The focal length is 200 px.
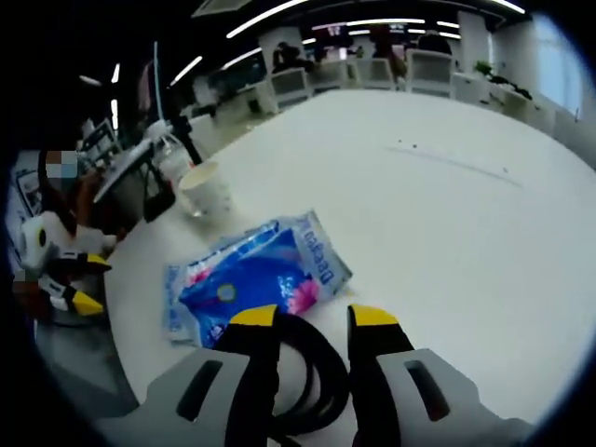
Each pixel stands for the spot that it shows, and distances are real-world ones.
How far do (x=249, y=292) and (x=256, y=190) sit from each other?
7.80 inches

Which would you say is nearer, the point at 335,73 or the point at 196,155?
the point at 196,155

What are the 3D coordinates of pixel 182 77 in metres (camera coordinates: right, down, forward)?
(-2.638, -3.029, 2.776)

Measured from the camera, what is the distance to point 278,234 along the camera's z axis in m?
0.177

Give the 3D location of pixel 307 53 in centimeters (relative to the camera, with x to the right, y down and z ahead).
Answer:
(2.6, -277.2, 244.2)

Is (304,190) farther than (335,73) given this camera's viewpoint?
No

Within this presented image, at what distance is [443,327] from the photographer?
119 millimetres

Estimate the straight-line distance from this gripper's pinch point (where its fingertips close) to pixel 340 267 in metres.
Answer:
0.040

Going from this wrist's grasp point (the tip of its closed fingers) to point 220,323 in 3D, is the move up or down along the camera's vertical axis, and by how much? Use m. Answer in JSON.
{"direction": "down", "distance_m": 0.042}

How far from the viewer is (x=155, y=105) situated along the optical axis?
0.306 meters

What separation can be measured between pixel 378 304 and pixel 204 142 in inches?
75.53

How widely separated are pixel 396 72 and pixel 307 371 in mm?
2523

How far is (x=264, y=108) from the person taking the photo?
11.771ft

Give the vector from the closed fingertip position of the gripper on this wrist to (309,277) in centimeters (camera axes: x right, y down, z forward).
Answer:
(-0.8, -0.6, 3.6)

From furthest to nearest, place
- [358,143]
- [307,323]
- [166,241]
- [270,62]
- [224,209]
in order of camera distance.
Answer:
[270,62] > [358,143] > [166,241] > [224,209] > [307,323]

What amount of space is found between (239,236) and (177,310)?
122 millimetres

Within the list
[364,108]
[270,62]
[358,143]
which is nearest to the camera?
[358,143]

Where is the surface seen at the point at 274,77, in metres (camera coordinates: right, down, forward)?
(-0.362, -1.600, 1.797)

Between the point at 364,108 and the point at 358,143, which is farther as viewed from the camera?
the point at 364,108

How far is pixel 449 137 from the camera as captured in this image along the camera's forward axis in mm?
326

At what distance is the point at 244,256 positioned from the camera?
0.577 ft

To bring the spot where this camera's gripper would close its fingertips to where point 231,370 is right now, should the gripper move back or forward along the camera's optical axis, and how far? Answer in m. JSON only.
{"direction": "back", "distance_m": 0.082}

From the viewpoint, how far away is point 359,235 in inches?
8.35

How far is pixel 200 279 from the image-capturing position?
182 millimetres

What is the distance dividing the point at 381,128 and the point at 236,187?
0.343 meters

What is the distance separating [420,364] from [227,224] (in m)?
0.281

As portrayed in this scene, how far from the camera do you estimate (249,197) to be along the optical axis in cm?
31.4
